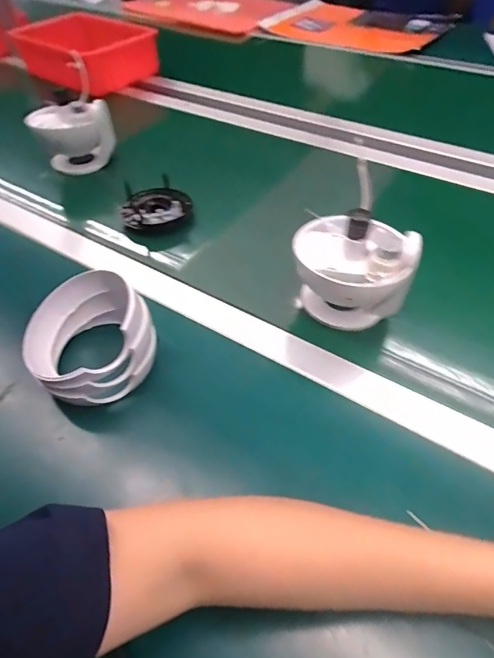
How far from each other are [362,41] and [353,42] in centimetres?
4.0

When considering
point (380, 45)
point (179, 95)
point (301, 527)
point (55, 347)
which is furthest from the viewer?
point (380, 45)

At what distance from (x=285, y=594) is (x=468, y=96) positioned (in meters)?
1.08

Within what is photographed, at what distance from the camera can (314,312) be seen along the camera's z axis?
18.50 inches

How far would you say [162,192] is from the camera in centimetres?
60.8

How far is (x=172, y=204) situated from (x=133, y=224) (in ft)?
0.20

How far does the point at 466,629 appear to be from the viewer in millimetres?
287

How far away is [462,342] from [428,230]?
242mm

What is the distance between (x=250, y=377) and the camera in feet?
1.39

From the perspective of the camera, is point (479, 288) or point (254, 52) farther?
point (254, 52)

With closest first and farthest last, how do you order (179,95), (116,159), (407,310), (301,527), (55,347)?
(301,527) → (55,347) → (116,159) → (407,310) → (179,95)

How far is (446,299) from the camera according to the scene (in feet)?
2.65

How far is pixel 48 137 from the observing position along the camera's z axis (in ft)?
2.21

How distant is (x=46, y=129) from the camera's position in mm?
649

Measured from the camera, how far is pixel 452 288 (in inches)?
31.40

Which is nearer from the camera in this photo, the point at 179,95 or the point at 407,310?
the point at 407,310

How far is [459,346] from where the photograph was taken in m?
0.83

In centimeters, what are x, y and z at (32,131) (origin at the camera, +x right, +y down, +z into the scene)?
(-34.5, -31.9, 66.9)

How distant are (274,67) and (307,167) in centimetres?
87.0

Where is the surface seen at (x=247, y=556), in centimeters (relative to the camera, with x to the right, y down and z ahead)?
(0.0, 12.8, 23.2)

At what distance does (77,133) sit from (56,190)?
0.13m

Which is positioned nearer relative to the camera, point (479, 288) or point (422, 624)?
point (422, 624)

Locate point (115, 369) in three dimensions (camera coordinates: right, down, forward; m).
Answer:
(-0.117, 0.036, 0.371)
